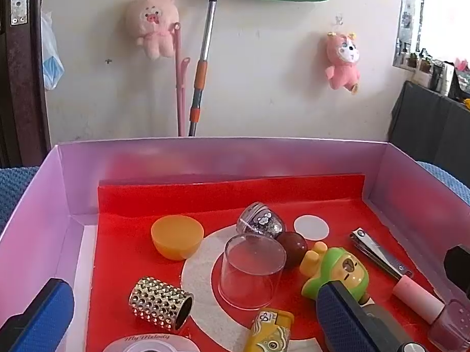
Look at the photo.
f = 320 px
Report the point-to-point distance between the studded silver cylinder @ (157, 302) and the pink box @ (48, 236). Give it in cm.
~9.2 cm
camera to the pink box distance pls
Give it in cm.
20.0 cm, roughly.
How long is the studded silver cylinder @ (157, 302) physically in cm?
Roughly 3.5 cm at its longest.
